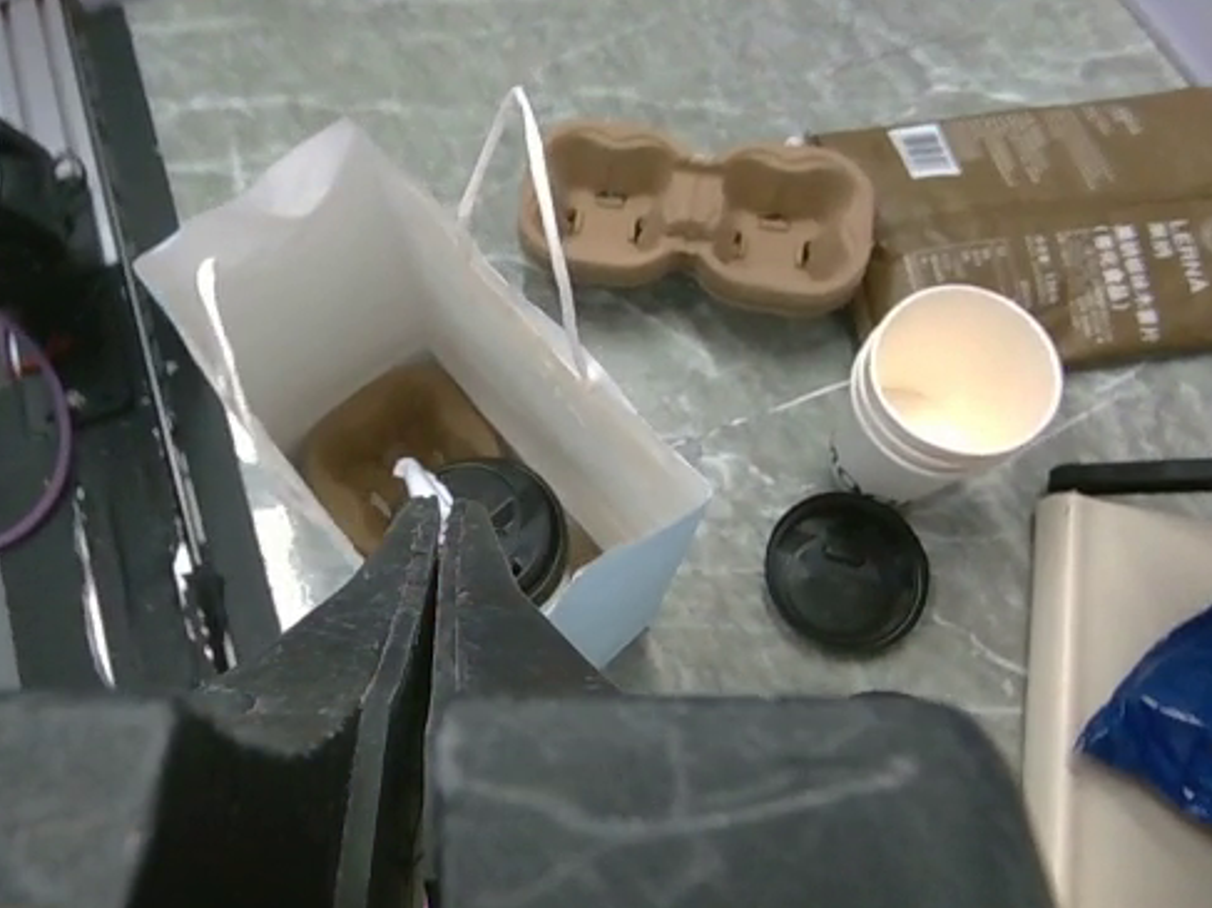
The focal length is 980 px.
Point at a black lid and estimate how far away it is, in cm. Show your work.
Pixel: (847, 565)
Opposite edges: (765, 572), (927, 572)
Span in the image = 927 - 765 = 162 px
Actual span: about 9.0 cm
Distance = focal length * actual span / span in the image = 980 * 9.0 / 162 = 54.4 cm
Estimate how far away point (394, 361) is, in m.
0.576
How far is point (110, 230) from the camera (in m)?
0.714
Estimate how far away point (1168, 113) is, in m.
0.651
